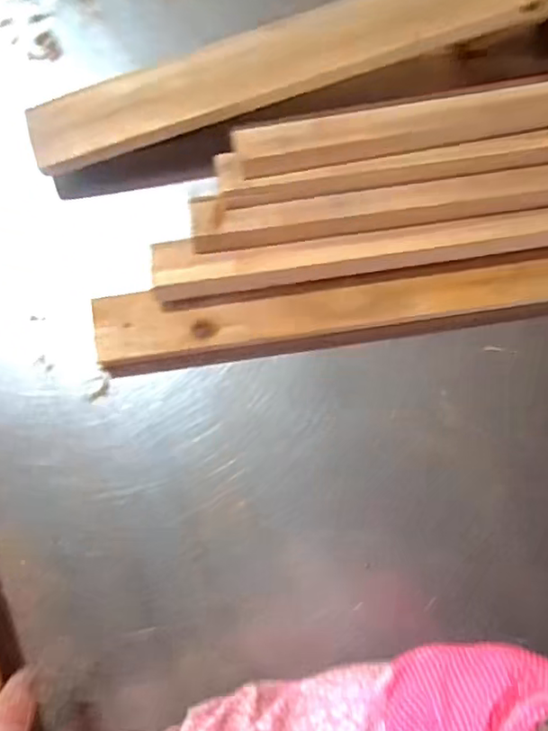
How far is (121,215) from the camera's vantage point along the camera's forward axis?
0.565 m

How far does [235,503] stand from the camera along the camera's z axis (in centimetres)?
50.7

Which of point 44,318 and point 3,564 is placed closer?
point 3,564

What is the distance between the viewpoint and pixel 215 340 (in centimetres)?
52.7

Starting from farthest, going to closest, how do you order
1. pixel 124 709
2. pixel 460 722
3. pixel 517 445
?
pixel 517 445
pixel 124 709
pixel 460 722

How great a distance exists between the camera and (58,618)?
0.477 metres

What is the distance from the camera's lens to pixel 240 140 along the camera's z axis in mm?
546

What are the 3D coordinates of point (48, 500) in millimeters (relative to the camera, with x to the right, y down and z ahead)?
(-193, 117, 499)

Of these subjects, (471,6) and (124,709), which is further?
(471,6)

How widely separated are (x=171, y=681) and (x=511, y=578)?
12.09 inches

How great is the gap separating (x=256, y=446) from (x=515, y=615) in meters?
0.272

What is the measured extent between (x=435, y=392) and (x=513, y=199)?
0.192 metres

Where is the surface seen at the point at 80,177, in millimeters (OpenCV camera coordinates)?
(-175, -169, 560)

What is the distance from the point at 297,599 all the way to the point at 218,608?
6.9cm

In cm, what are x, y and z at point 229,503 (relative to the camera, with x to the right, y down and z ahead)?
(-3.9, 12.4, 50.7)

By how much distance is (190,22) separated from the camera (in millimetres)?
626

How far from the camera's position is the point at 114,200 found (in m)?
0.566

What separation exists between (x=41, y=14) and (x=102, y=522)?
49.3cm

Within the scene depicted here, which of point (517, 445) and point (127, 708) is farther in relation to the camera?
point (517, 445)

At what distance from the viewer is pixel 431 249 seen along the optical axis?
0.536m

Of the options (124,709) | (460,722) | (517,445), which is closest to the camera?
(460,722)

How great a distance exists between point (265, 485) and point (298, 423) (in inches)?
2.48

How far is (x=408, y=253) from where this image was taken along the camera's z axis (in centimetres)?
53.5
